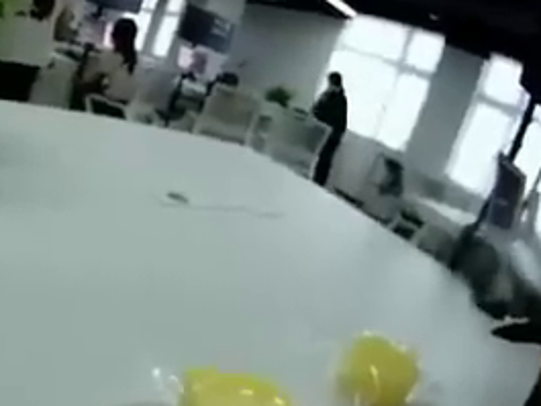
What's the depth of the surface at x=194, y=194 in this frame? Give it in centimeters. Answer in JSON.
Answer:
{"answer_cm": 76.8}
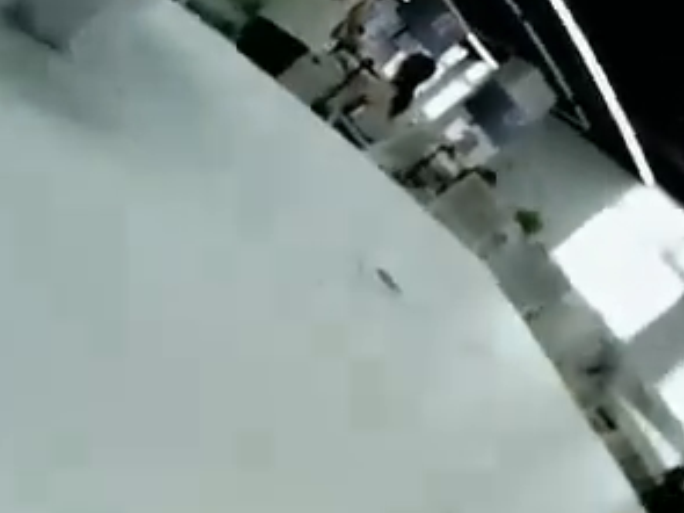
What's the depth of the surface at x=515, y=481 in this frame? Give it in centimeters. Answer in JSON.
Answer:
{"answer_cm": 42.8}
